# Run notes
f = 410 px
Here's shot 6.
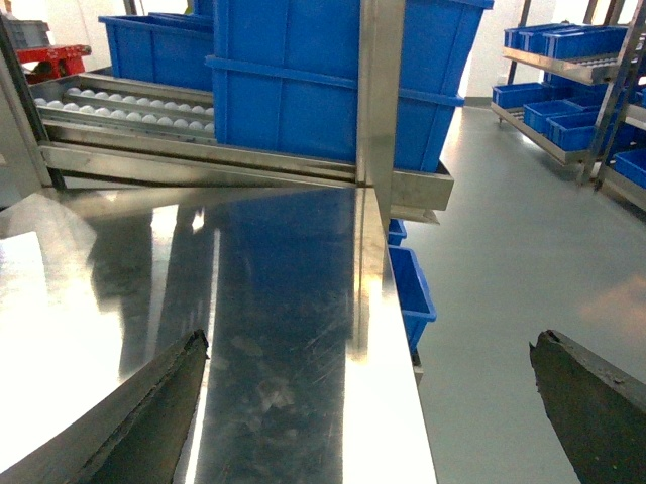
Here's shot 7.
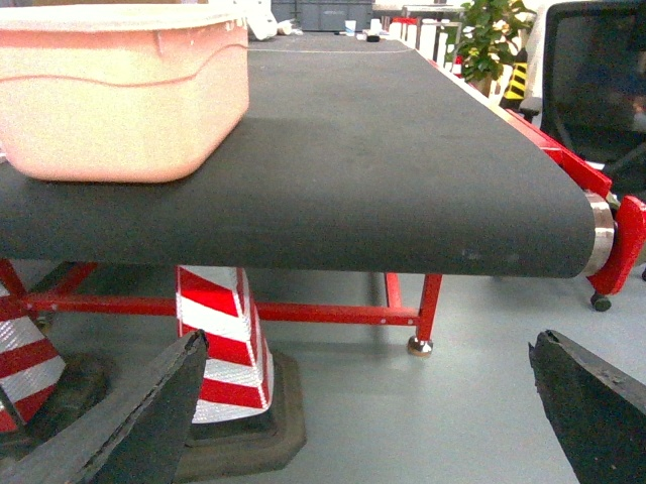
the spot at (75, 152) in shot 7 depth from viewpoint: 0.367 meters.
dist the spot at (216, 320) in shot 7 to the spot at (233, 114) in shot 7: 0.477 meters.
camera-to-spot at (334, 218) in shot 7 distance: 0.385 meters.
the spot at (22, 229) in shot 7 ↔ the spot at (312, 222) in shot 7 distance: 0.284 meters.
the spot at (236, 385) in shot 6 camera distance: 0.355 meters.
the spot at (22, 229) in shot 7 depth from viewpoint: 0.394 meters.
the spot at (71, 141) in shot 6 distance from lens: 0.774 meters.
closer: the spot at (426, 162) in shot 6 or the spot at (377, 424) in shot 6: The spot at (377, 424) in shot 6.
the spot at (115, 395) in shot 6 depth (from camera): 0.076 meters.
